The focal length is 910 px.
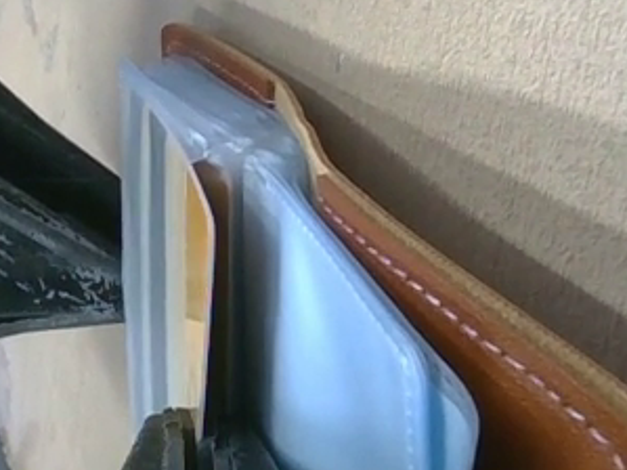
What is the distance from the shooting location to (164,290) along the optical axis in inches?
6.72

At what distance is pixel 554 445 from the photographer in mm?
92

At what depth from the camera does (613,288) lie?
4.00 inches

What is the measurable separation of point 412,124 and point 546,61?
2.8 cm

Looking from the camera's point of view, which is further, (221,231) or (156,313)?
(156,313)

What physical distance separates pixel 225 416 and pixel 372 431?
0.027m

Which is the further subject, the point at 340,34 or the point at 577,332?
the point at 340,34

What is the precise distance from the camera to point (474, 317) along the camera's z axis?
102 millimetres

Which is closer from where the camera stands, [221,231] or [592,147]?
[592,147]

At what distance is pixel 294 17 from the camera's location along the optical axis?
0.159m

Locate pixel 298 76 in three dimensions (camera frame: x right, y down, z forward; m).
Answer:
(-0.003, -0.028, 0.160)

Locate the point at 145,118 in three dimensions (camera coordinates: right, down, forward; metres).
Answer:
(-0.032, -0.022, 0.169)

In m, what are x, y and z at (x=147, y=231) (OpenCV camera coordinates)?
(-0.032, -0.001, 0.172)

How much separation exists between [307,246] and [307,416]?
2.2 centimetres

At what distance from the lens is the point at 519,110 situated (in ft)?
0.368

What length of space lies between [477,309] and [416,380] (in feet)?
0.035

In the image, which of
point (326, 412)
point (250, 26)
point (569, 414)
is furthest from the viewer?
point (250, 26)

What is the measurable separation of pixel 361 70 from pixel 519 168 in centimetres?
3.8

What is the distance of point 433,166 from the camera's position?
128 millimetres

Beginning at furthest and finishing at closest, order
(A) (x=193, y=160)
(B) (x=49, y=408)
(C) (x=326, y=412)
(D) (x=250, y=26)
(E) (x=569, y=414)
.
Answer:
(B) (x=49, y=408) → (D) (x=250, y=26) → (A) (x=193, y=160) → (C) (x=326, y=412) → (E) (x=569, y=414)

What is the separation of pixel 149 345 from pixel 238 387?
5.3 cm

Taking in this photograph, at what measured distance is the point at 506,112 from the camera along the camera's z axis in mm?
114

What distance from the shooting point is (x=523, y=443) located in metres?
0.096
